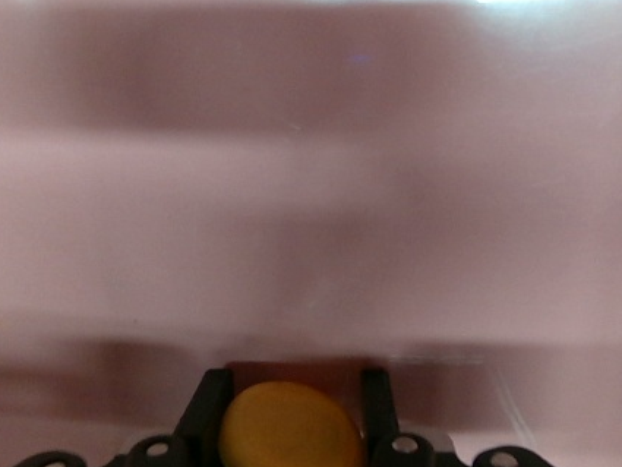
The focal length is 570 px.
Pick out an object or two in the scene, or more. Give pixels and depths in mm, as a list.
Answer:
- button (290, 448): 140 mm

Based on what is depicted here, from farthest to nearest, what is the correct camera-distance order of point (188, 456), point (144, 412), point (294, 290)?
point (144, 412), point (294, 290), point (188, 456)

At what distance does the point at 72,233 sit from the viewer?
0.500 feet

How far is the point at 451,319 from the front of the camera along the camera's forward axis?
0.488ft

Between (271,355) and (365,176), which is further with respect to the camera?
(271,355)

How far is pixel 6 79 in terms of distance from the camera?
0.139 metres

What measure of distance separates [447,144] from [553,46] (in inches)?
1.26

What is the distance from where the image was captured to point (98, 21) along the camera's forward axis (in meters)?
0.132

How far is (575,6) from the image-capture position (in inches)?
4.66

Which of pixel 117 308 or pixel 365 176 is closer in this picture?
pixel 365 176

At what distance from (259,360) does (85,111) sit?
0.262ft

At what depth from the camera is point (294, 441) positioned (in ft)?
0.464

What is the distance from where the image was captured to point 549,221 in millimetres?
136

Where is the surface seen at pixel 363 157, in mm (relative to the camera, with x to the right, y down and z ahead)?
(13, -18, 136)

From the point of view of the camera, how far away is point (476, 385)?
0.509ft

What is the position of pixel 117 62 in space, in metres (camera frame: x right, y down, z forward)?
(-0.046, -0.041, 0.135)

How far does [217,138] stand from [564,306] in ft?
0.320

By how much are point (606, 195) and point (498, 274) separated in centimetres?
3.2
